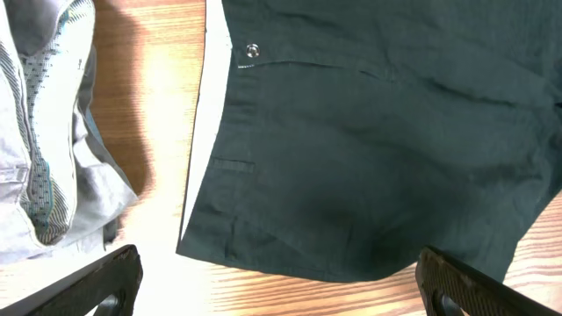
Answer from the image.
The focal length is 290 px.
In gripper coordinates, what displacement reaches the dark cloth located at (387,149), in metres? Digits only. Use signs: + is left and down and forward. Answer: -0.135, 0.076, 0.259
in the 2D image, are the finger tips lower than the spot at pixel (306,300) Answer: no
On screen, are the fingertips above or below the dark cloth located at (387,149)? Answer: below
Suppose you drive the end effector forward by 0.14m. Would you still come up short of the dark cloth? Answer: yes
